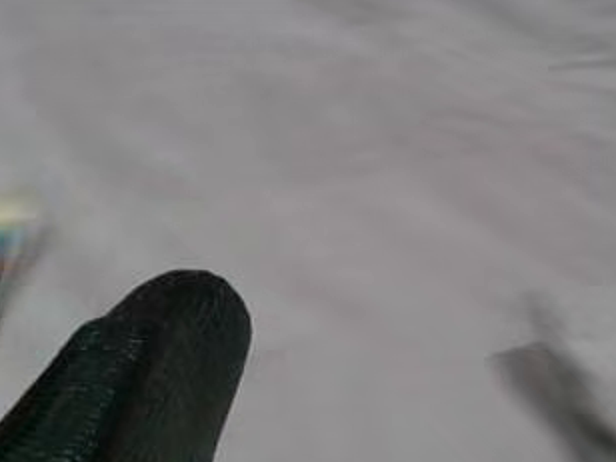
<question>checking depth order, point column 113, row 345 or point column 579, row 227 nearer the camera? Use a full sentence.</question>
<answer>Weighing point column 113, row 345 against point column 579, row 227 for camera distance, the nearer is point column 113, row 345.</answer>
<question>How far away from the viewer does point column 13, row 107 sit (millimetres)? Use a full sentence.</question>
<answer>The estimated depth of point column 13, row 107 from the camera is 549 mm.</answer>
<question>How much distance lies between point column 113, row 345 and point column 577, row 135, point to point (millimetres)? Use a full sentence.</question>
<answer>A string stretched from point column 113, row 345 to point column 577, row 135 would measure 470 mm.</answer>
